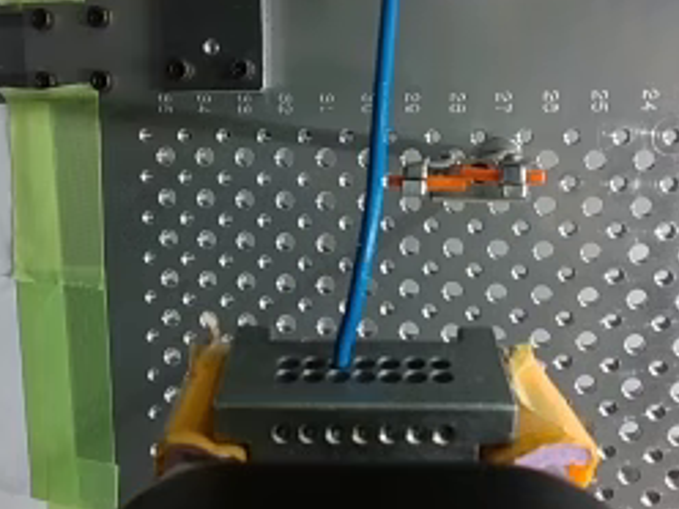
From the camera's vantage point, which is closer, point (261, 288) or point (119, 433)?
point (261, 288)

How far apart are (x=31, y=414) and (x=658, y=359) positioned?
31.5cm

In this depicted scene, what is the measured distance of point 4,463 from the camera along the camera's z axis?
0.45 metres

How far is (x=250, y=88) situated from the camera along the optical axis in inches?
14.94

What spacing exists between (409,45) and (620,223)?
12.1 cm

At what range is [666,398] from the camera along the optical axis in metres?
0.36

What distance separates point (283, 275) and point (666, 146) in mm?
181

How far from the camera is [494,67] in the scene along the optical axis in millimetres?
358

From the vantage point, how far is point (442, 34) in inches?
14.22

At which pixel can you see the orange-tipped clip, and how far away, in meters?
(464, 181), 0.209 meters

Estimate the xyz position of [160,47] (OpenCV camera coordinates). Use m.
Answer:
(-0.085, -0.098, 0.392)

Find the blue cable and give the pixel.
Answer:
(376, 140)

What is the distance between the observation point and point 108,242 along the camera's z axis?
0.41 metres

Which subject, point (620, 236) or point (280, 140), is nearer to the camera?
point (620, 236)

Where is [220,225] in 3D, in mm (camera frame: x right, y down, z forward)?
(-58, -14, 399)

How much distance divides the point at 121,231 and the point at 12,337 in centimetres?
8.8

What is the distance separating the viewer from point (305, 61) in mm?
378

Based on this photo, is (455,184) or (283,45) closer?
(455,184)

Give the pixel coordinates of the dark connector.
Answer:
(360, 384)

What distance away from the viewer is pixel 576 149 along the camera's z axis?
35.5 centimetres
